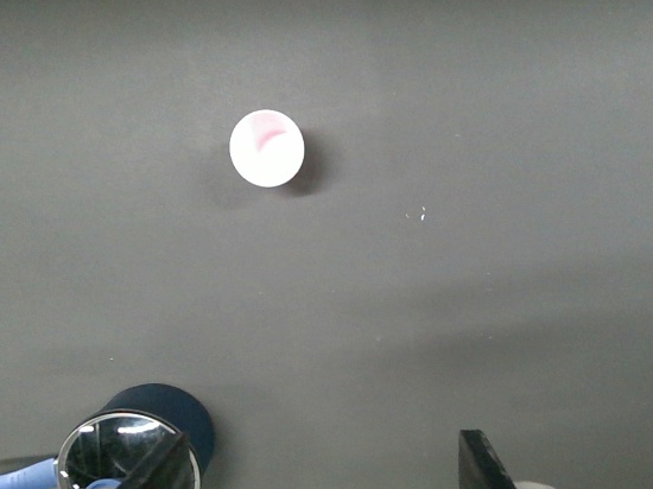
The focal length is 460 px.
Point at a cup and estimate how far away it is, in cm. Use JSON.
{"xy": [266, 150], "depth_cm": 51.4}
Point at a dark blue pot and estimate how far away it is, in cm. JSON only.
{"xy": [185, 425], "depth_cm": 58.4}
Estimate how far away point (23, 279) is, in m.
0.585
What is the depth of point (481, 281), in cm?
59.3
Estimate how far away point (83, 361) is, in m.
0.613
